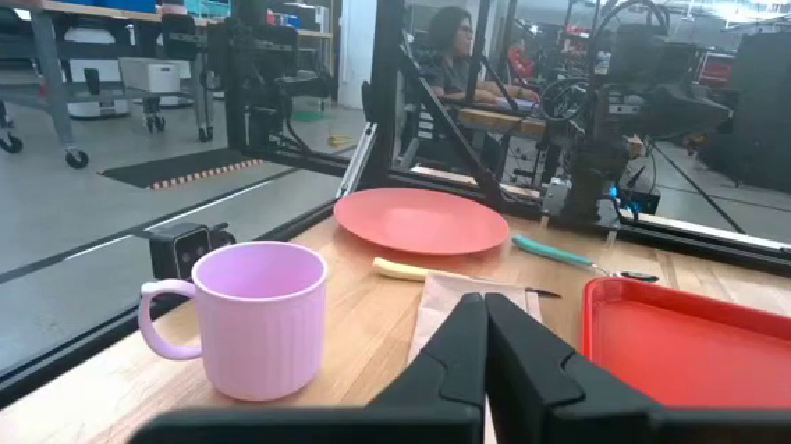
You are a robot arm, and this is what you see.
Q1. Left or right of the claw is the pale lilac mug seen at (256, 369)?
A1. Left.

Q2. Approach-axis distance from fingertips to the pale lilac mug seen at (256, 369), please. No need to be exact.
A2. Around 15 centimeters.

